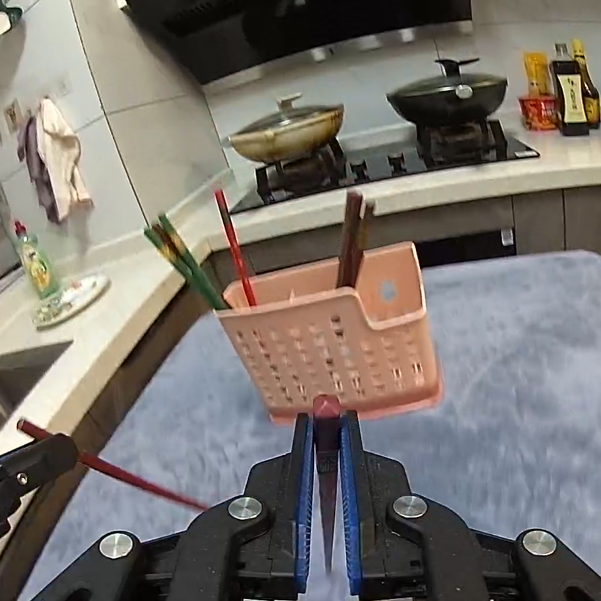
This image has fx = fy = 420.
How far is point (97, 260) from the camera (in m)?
0.985
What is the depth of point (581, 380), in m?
0.356
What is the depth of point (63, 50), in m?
0.674
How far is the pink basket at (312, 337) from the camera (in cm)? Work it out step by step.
Real size ≈ 18.0 cm
Edges: (243, 363), (428, 321)
Size in the image = √((428 − 243)² + (363 − 321)²) = 190 px
Depth = focal length × real size ÷ size in the image = 420 × 18.0 ÷ 190 = 39.8 cm
